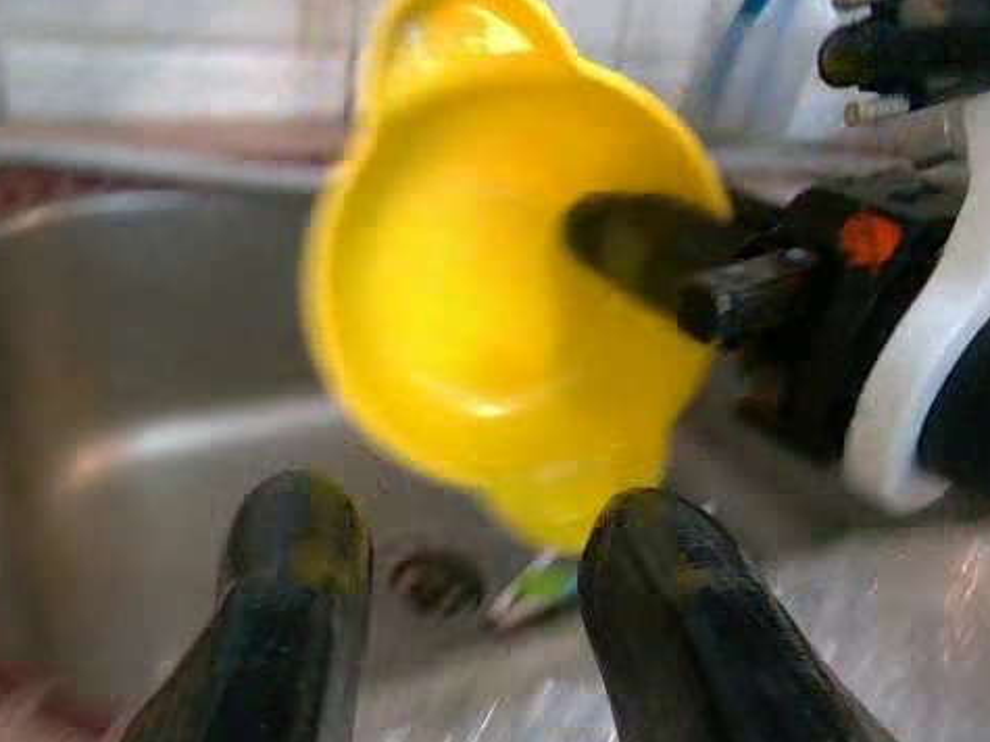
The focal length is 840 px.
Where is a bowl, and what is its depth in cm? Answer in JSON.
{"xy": [472, 307], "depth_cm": 24.4}
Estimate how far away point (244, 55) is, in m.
0.456
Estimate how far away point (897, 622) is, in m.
0.174
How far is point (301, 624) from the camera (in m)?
0.070
